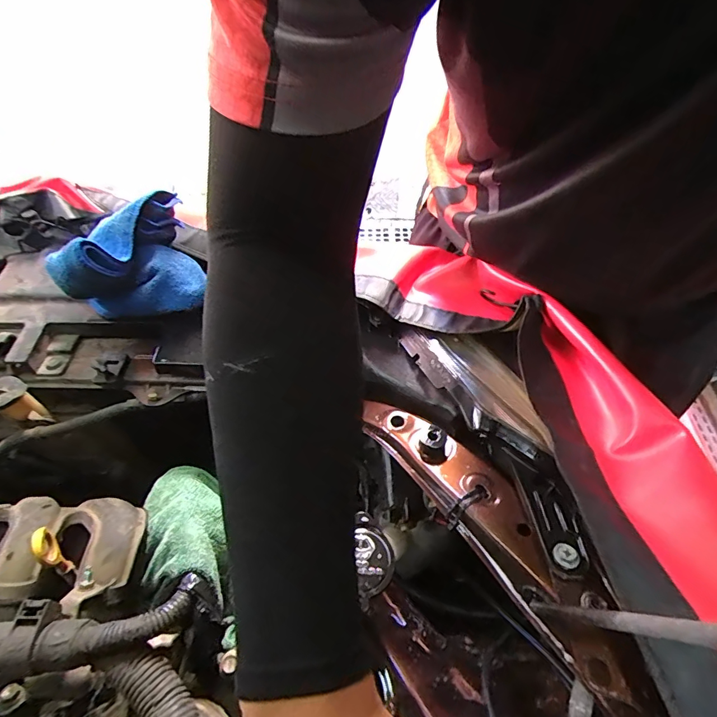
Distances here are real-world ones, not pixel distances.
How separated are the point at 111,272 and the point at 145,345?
0.339 feet

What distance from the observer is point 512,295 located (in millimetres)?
433

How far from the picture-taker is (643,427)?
30.9cm

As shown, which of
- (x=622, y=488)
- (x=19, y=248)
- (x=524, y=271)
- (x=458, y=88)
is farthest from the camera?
(x=19, y=248)

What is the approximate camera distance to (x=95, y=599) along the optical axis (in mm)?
357

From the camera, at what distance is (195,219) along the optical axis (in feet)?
1.87

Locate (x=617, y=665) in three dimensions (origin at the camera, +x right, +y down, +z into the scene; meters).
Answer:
(0.137, 0.163, 0.231)

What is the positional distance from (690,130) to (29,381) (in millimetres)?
635

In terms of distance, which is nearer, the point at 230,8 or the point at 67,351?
the point at 230,8

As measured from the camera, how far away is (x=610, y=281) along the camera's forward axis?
0.34 metres

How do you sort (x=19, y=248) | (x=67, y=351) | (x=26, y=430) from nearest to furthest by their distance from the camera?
(x=26, y=430)
(x=67, y=351)
(x=19, y=248)

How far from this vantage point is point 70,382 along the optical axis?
51.9 centimetres

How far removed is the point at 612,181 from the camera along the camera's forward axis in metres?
0.25

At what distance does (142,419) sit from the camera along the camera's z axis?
2.107 ft

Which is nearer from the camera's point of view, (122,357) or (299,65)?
(299,65)

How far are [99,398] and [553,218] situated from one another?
21.96 inches

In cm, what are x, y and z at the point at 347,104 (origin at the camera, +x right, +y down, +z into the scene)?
(-0.5, -11.2, 19.0)

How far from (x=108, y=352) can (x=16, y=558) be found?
9.11 inches

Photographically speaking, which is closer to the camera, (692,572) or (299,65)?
(299,65)

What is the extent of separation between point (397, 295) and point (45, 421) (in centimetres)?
42.0

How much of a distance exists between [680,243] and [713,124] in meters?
0.09

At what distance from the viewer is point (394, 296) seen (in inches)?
17.35

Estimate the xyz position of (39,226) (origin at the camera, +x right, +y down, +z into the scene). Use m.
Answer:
(-0.421, -0.175, 0.569)
